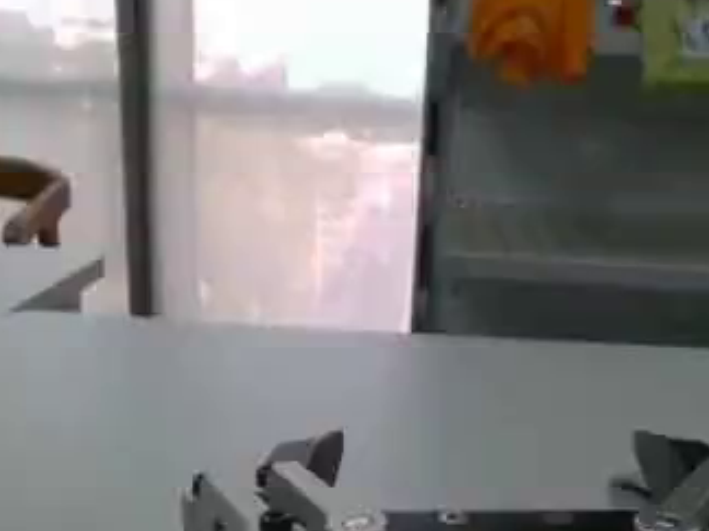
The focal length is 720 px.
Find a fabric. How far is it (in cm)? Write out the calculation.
Position in the image: (530, 12)
Endpoints: (471, 30), (591, 30)
Size in the image = 591 − 471 = 120 px
Actual size ≈ 18.0 cm
Distance from the camera = focal length × actual size / size in the image = 720 × 18.0 / 120 = 108.0 cm
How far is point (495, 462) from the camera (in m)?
0.431
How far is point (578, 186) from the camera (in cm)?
152.6
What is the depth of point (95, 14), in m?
1.673
